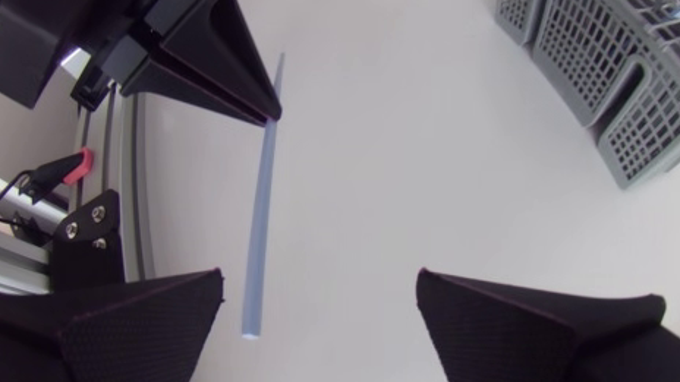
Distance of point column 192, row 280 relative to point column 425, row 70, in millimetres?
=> 253
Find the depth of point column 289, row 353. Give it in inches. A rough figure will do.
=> 8
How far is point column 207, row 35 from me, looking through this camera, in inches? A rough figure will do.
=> 5
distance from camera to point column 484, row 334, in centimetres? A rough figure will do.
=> 7
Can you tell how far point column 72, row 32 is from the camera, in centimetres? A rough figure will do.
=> 7
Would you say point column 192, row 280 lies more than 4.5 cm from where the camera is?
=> yes
